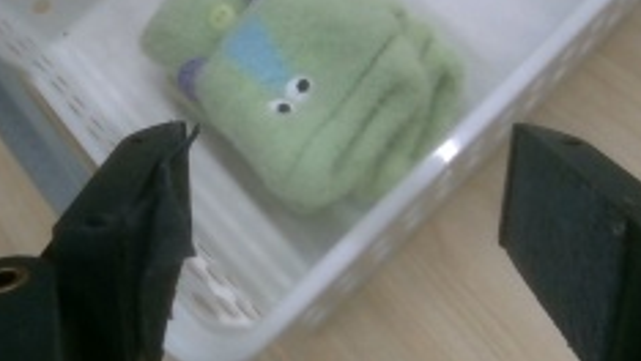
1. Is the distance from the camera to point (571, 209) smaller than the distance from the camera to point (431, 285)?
yes
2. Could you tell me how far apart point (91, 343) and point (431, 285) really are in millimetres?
169 mm
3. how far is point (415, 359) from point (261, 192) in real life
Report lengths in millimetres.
85 mm
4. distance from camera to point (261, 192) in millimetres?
243 mm
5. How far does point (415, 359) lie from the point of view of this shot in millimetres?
217 mm
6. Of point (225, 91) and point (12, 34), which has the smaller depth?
point (225, 91)
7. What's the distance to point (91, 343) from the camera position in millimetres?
67 mm
